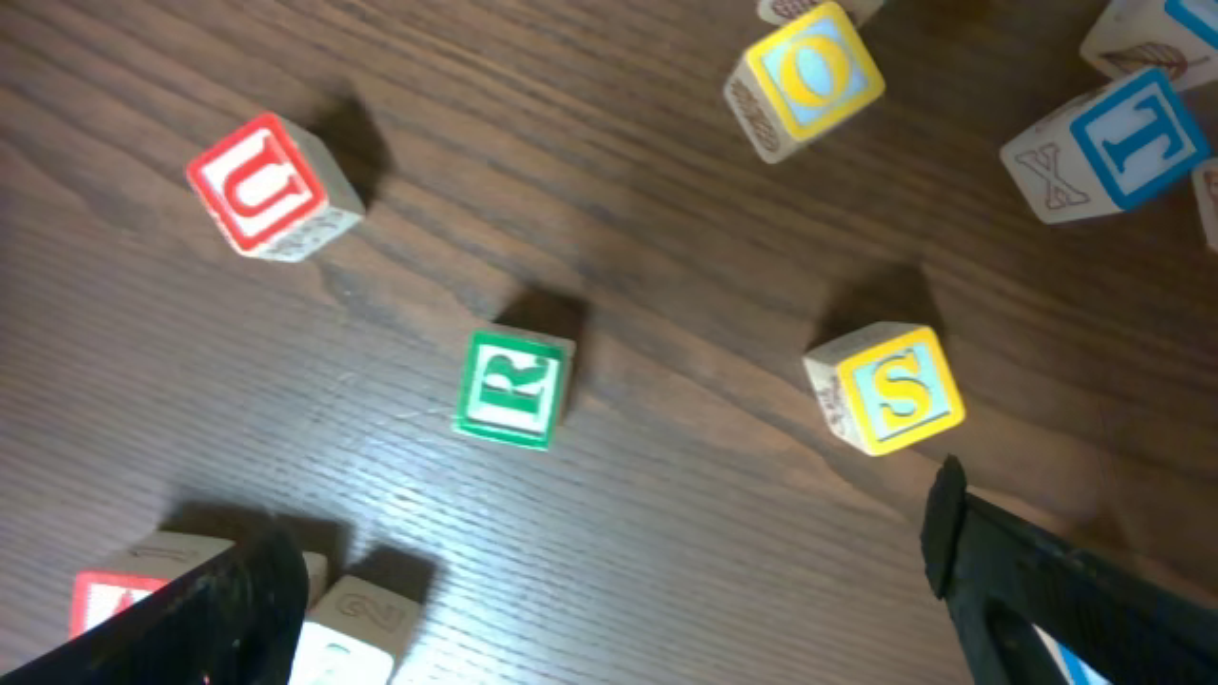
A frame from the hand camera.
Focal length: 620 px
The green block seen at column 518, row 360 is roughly 2.9 cm across.
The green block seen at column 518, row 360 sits 17.4 cm from the camera.
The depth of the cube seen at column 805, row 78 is 16.8 cm.
